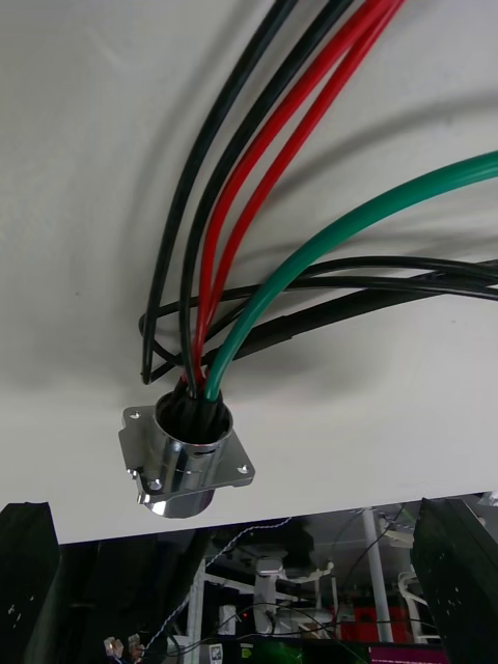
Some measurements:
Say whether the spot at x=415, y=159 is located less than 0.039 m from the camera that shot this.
no
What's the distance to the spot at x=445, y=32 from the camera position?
around 5.4 cm
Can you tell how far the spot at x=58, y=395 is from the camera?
around 12.4 cm
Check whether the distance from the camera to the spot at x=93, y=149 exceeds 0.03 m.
yes
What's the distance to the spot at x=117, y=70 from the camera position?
around 5.7 cm
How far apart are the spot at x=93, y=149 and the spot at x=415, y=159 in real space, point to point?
around 5.2 cm
